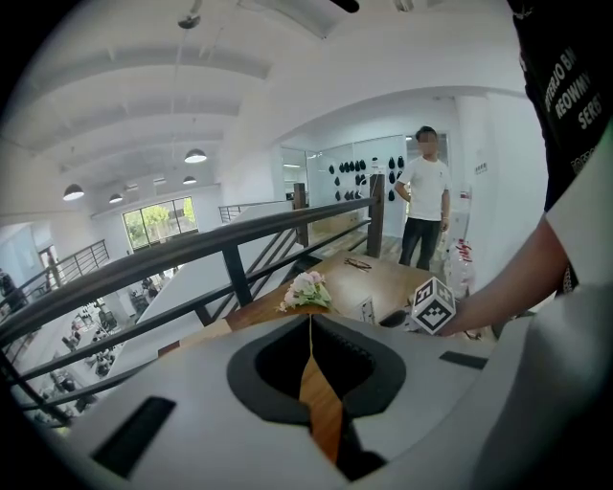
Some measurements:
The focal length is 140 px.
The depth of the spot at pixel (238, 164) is 371 centimeters.
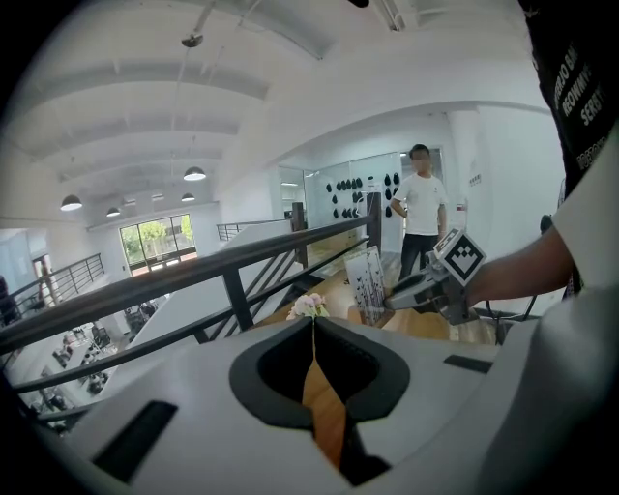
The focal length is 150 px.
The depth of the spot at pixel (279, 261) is 243 centimeters.
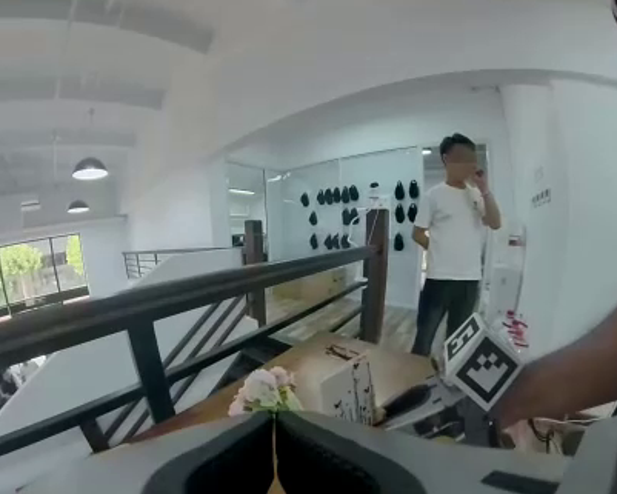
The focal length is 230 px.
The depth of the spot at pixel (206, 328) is 204 centimeters.
